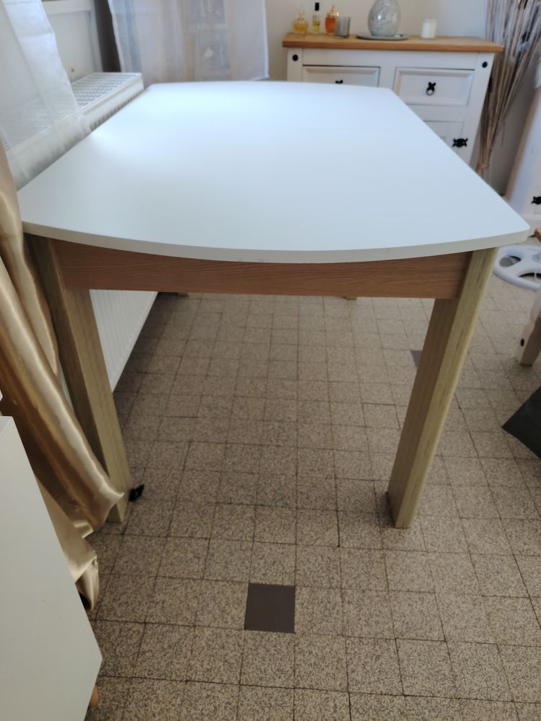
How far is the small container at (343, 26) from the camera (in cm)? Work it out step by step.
Endpoints: (342, 16), (342, 37)
Physical size ≈ 9.7 cm
Size in the image = 37 - 16 = 21 px
Focal length ≈ 500 px
Depth = focal length · physical size / size in the image = 500 · 9.7 / 21 = 231.0 cm
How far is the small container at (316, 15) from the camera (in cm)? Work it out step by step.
Endpoints: (316, 1), (315, 33)
Physical size ≈ 16.0 cm
Size in the image = √((316 - 315)² + (33 - 1)²) = 32 px
Depth = focal length · physical size / size in the image = 500 · 16.0 / 32 = 250.0 cm
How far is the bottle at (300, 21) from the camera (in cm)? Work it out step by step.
Endpoints: (302, 7), (300, 34)
Physical size ≈ 12.8 cm
Size in the image = √((302 - 300)² + (34 - 7)²) = 27 px
Depth = focal length · physical size / size in the image = 500 · 12.8 / 27 = 237.0 cm
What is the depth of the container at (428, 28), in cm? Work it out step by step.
Endpoints: (428, 18), (428, 39)
Physical size ≈ 10.2 cm
Size in the image = 39 - 18 = 21 px
Depth = focal length · physical size / size in the image = 500 · 10.2 / 21 = 242.9 cm
